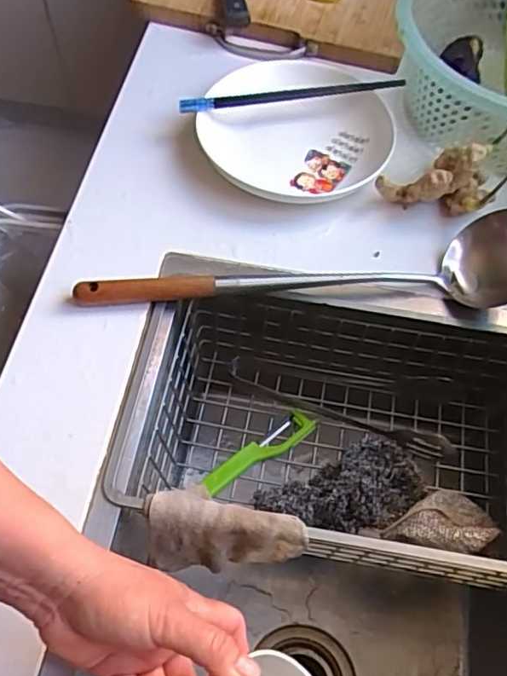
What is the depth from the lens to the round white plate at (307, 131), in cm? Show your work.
Edge pixels: (195, 131), (395, 131)
Real size across the view ≈ 20.8 cm
Apparent size = 395 − 195 = 200 px
Focal length ≈ 590 px
Distance = focal length × real size / apparent size = 590 × 20.8 / 200 = 61.4 cm
